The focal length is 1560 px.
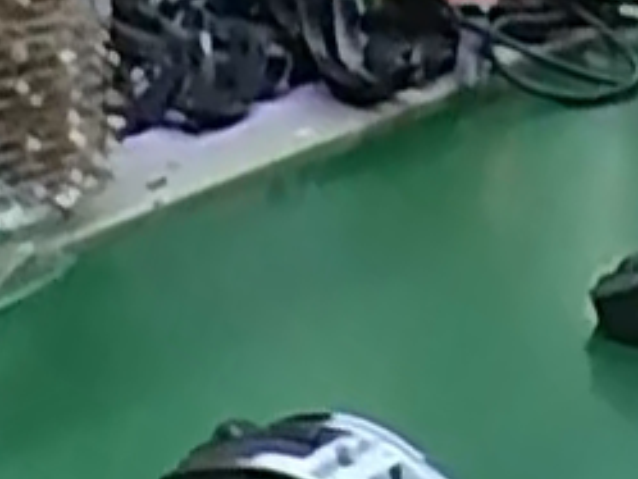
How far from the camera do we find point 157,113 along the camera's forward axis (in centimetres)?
104.6

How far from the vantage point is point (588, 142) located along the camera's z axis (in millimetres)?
1103

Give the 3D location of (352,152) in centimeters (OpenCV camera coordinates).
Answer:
(2.3, -5.9, 106.2)

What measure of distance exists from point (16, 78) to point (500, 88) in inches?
16.82

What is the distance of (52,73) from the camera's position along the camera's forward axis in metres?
0.795

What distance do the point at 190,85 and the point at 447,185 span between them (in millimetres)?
191

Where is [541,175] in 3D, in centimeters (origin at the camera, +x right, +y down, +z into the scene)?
(16.0, -4.6, 111.3)

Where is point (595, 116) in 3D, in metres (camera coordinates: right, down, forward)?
(0.196, -0.088, 1.098)

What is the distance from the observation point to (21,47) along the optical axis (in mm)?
777

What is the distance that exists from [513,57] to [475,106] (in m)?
0.047

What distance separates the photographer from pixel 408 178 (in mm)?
1090

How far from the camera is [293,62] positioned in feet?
3.584

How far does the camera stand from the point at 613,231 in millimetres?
1134

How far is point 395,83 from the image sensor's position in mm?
1053

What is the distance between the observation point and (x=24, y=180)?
79.3cm

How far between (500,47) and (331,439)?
2.065ft
